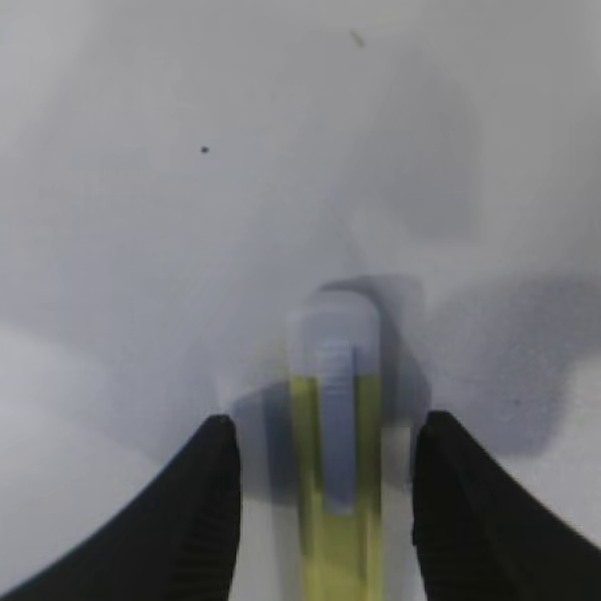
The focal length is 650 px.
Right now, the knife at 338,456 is 1.0 centimeters from the gripper tips.
